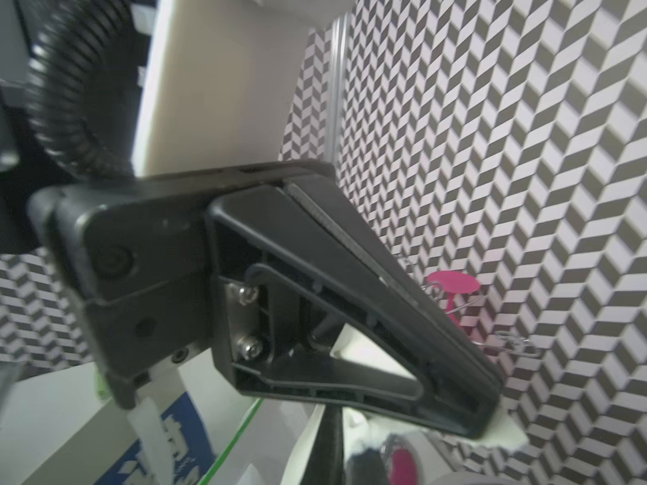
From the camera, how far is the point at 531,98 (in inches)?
13.87

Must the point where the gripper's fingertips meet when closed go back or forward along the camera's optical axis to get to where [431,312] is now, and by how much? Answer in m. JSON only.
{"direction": "back", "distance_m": 0.020}

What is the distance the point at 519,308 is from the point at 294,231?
0.424 meters

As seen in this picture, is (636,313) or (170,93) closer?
(170,93)

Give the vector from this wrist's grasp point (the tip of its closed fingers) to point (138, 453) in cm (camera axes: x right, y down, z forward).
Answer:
(-20.5, 16.2, 19.7)

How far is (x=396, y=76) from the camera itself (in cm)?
54.8

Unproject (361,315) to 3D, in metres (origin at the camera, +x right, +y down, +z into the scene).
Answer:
(0.010, 0.019, 0.072)

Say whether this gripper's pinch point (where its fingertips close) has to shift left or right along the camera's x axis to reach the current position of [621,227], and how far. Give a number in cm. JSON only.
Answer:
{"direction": "right", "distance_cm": 31.5}

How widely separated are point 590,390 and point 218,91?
1.521 ft

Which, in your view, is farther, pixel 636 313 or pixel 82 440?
pixel 636 313

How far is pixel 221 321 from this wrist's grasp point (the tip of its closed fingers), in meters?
0.046

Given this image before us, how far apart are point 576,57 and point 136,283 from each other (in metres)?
0.461

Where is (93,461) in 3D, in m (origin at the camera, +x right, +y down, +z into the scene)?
(-0.221, 0.196, 0.255)

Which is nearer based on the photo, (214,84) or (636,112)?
(214,84)

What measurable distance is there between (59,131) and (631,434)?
50.5 cm

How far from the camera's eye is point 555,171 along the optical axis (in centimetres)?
33.4

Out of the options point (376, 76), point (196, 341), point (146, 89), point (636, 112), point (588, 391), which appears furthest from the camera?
point (376, 76)

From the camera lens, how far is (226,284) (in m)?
0.082

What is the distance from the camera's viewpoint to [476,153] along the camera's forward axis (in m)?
0.420

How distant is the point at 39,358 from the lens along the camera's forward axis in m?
0.609

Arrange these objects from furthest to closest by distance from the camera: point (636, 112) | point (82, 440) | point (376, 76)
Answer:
point (376, 76), point (636, 112), point (82, 440)

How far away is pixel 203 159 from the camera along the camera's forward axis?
0.088 m

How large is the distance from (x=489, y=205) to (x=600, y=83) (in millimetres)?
164

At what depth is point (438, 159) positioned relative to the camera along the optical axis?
47.8cm

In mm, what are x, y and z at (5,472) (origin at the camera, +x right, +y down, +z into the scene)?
(-503, 338, 421)

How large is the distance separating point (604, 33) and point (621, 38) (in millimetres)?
17

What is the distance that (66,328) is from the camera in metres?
0.612
